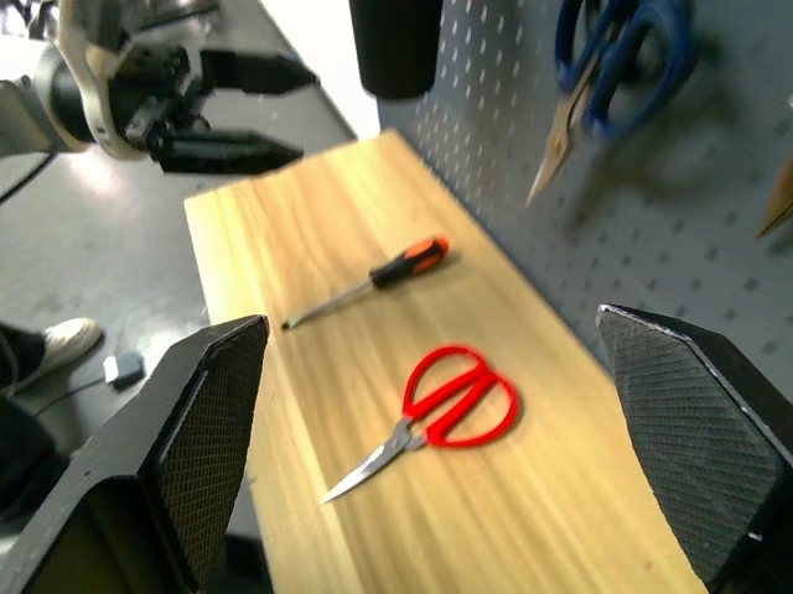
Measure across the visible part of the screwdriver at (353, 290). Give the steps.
Real span ~ 17.7 cm
Endpoints: (281, 327), (448, 244)
Span in pixels = sqrt((448 - 281)**2 + (327 - 244)**2) = 186 px
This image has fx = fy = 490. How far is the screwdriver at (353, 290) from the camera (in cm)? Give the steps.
Depth = focal length * real span / span in pixels = 490 * 17.7 / 186 = 46.6 cm
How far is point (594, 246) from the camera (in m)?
0.35
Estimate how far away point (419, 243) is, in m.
0.48
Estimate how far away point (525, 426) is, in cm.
36.4
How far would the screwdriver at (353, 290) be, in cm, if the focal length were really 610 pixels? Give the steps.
Depth = focal length * real span / span in pixels = 610 * 17.7 / 186 = 58.0 cm
